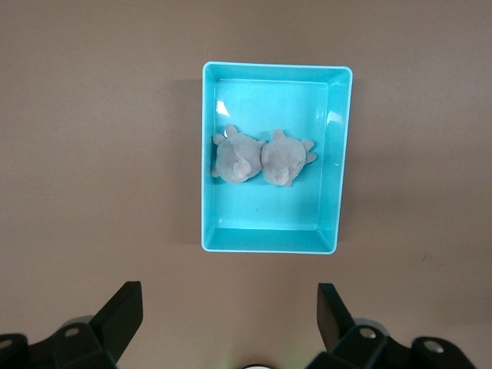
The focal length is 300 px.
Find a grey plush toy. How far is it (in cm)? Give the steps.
Position in the image: (286, 154)
Endpoints: (278, 185), (294, 138)
Size in pixels = √((294 - 278)² + (185 - 138)²) = 50 px
Actual size ≈ 9.3 cm
Distance from the camera = focal length · actual size / size in pixels = 300 · 9.3 / 50 = 55.8 cm
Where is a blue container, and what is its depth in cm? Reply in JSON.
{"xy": [254, 215], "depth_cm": 62.5}
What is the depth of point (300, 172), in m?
0.609
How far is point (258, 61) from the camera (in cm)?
56.5
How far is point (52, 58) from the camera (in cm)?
55.3
